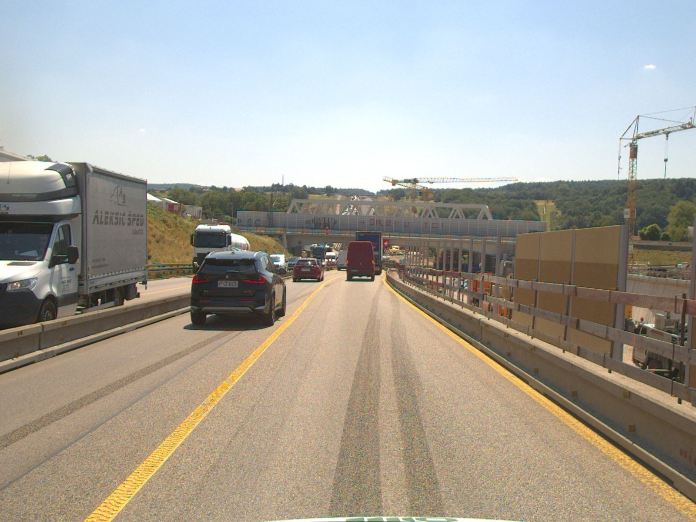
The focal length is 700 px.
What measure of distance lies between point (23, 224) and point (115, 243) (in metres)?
2.61

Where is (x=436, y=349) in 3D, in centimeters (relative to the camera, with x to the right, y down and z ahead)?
(154, 146, 1213)

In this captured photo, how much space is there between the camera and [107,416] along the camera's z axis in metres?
6.86

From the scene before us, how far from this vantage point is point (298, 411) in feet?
23.5

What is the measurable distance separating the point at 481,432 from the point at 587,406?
126cm

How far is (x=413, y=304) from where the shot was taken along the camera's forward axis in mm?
24157

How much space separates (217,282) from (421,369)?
19.9ft

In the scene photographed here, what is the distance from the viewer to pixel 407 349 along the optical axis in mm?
12172

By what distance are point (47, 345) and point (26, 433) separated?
4.80 m

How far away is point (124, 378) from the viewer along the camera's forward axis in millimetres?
8970

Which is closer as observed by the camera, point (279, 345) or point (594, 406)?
point (594, 406)

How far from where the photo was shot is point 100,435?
6.16m

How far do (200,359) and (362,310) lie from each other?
10.9 meters

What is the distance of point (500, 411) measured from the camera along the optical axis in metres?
7.23

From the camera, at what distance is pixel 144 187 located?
18682mm

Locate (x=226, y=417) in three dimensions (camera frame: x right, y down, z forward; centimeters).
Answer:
(-116, 144, 678)

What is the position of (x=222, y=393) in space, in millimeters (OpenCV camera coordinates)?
(-1413, 1433, 7980)

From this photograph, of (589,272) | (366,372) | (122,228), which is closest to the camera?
(366,372)

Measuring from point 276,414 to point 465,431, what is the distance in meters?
1.86

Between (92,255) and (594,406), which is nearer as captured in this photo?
(594,406)

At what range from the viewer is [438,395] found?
26.5ft

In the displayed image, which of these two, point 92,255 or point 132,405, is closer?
point 132,405

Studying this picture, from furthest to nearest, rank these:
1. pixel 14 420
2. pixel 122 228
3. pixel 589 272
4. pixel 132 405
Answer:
pixel 589 272 > pixel 122 228 > pixel 132 405 > pixel 14 420
